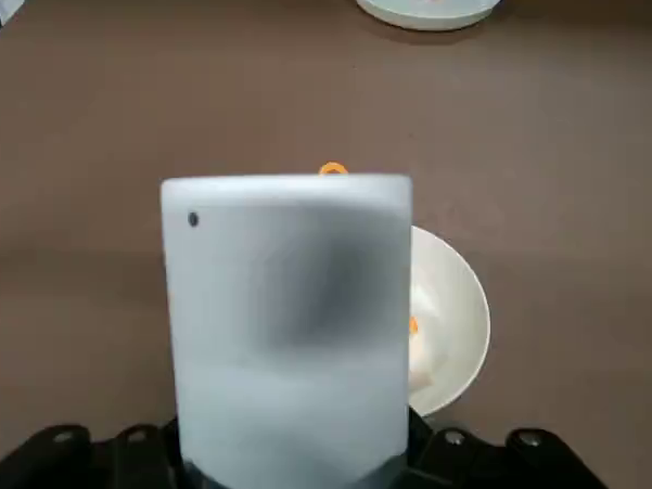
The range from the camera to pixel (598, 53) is 44.9 cm.
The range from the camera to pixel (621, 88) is 41.6 cm.
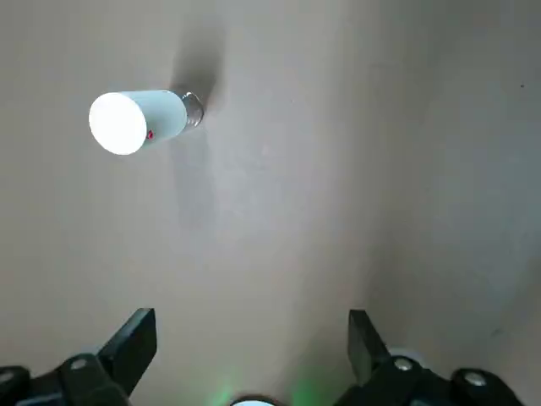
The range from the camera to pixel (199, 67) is 45.4 cm.
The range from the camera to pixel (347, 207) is 50.4 cm.
